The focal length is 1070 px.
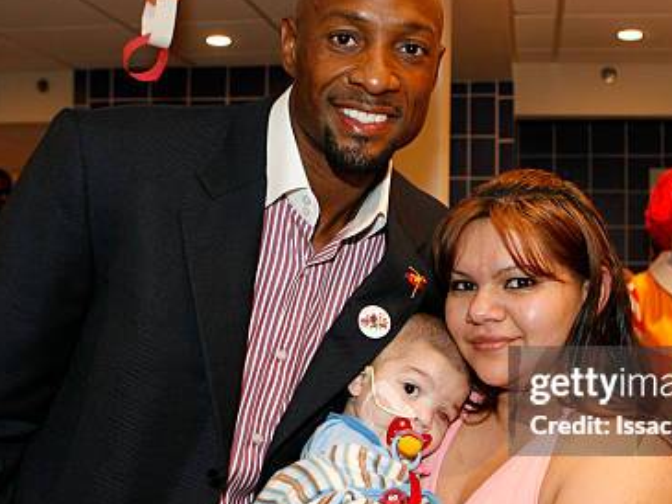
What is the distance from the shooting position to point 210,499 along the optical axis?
4.40 feet

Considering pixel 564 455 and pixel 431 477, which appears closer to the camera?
pixel 564 455

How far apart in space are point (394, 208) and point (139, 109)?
0.42 metres

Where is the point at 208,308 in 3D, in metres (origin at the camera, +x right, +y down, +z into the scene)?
(-0.16, 0.07, 1.37)

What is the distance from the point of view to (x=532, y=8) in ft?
17.2

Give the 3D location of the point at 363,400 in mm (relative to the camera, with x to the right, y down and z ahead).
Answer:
(39, 210, 1512)

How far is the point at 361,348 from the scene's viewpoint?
1.46 meters

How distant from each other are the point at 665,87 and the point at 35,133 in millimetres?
4275

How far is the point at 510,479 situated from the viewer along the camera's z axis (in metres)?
1.31

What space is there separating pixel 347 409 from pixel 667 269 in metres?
2.14

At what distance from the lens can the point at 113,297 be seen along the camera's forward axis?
4.49 ft

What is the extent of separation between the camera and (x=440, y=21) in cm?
159

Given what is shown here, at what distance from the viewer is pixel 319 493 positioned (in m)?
1.35

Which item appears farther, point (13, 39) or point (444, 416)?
point (13, 39)

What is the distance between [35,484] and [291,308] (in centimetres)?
41

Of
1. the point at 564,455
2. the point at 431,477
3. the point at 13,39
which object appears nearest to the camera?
the point at 564,455

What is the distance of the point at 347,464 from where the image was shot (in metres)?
1.37

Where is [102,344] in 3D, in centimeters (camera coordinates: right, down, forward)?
(-29, 12, 136)

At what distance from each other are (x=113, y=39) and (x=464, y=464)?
5040mm

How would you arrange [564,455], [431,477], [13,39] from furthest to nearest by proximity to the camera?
[13,39], [431,477], [564,455]

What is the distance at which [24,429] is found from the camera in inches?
54.7

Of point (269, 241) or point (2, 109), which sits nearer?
point (269, 241)

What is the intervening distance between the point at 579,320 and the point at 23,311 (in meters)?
0.70
